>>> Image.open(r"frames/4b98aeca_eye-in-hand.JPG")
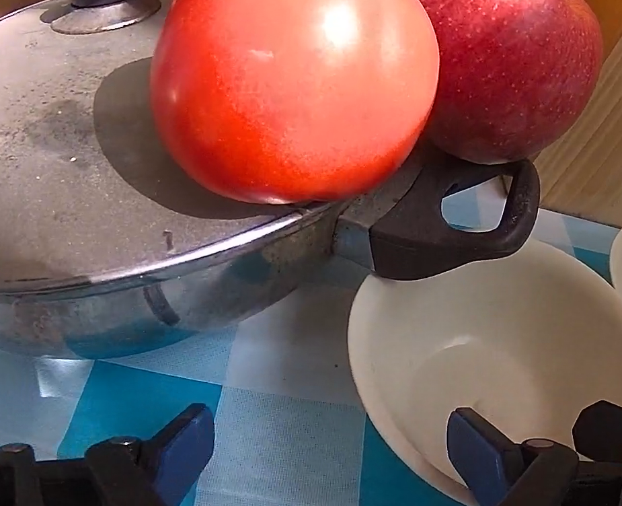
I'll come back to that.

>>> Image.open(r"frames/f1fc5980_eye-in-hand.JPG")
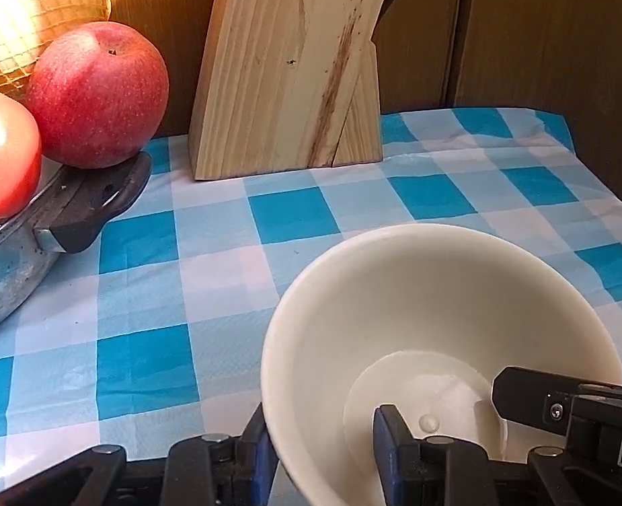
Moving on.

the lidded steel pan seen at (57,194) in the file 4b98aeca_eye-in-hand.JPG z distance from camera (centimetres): 12.4
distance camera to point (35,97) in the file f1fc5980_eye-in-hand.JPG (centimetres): 22.7
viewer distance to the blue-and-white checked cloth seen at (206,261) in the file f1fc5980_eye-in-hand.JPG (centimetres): 32.3
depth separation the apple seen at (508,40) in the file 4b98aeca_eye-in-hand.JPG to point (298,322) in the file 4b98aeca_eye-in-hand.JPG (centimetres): 8.4
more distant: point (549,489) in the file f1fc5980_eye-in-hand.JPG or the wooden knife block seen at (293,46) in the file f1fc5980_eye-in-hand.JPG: wooden knife block seen at (293,46) in the file f1fc5980_eye-in-hand.JPG
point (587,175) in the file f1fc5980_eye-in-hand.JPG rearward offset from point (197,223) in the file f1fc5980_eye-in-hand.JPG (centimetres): 7.9
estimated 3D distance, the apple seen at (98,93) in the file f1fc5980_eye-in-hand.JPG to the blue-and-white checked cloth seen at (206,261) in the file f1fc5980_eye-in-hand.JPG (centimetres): 13.3
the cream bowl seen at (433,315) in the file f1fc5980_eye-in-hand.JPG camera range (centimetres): 17.6
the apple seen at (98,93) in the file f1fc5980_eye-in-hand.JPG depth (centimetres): 23.0
